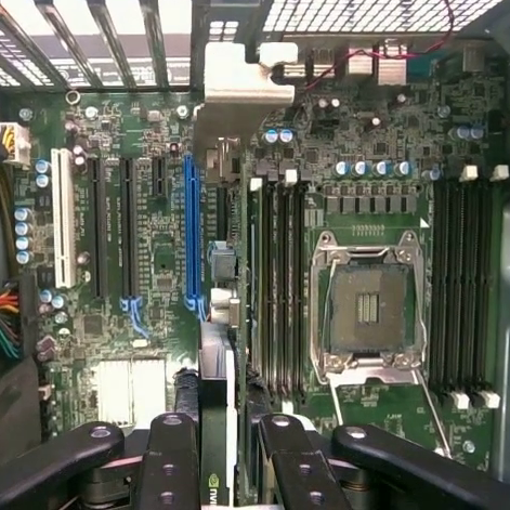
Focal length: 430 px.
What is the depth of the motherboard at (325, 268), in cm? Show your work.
Physical size ≈ 30.4 cm
Edges: (37, 277), (496, 264)
Size in the image = √((496 − 37)² + (277 − 264)²) = 459 px
Depth = focal length × physical size / size in the image = 430 × 30.4 / 459 = 28.5 cm
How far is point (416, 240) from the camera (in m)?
0.281
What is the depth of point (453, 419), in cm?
29.1
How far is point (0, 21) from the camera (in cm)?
17.5
